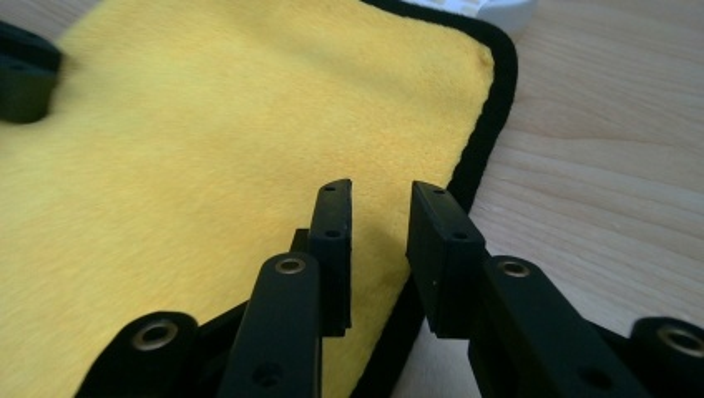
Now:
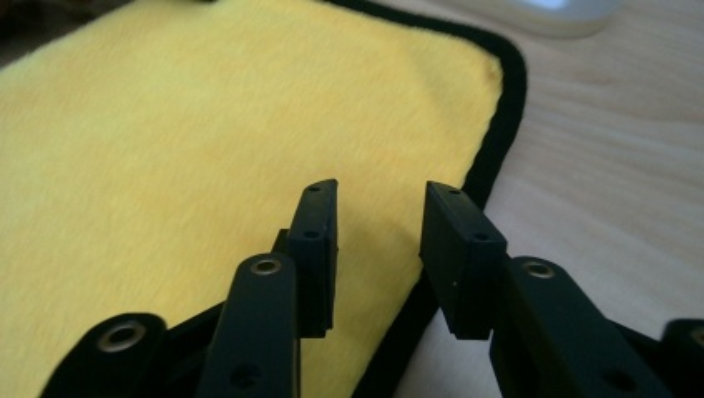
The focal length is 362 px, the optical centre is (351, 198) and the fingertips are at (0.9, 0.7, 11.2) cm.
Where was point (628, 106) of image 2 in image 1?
[540, 125]
